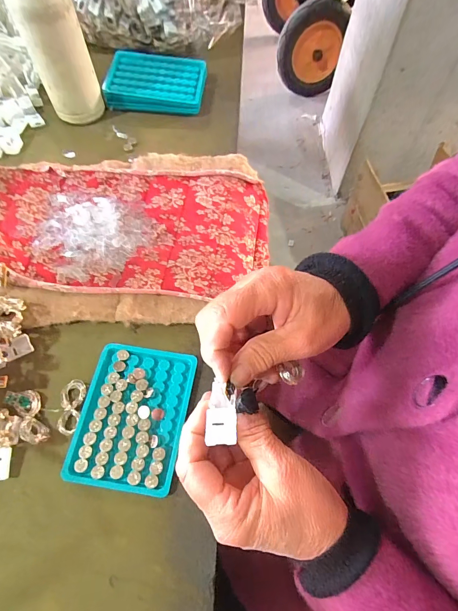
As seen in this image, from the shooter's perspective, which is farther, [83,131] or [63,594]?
[83,131]

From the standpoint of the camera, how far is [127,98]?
505 mm

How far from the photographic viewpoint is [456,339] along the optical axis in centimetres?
22.8

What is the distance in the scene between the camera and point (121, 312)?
344 millimetres

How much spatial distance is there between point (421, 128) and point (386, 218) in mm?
1093

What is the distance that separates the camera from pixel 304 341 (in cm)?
22.6

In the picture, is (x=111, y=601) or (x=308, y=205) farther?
(x=308, y=205)

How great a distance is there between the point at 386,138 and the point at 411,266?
111.3cm

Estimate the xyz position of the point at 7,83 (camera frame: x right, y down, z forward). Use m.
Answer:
(-0.301, -0.292, 0.517)

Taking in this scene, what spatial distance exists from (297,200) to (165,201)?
1.072m

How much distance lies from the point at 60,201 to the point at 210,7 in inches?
14.40

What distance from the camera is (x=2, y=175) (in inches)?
17.43

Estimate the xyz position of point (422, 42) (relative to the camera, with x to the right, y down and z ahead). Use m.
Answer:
(0.512, -0.669, 0.984)

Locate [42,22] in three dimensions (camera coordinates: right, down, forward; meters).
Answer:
(-0.198, -0.292, 0.414)

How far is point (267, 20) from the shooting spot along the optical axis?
6.405 ft

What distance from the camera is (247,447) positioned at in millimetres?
211

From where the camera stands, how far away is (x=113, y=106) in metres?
0.515

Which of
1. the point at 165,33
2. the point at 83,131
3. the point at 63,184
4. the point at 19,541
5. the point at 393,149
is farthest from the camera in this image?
the point at 393,149

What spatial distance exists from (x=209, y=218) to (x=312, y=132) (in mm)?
1404

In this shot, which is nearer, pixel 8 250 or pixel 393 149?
pixel 8 250

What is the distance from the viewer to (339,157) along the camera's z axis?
135.2 centimetres

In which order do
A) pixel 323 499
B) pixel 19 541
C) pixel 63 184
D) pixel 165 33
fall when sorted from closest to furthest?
pixel 323 499 < pixel 19 541 < pixel 63 184 < pixel 165 33

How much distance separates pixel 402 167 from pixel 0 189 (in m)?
1.297
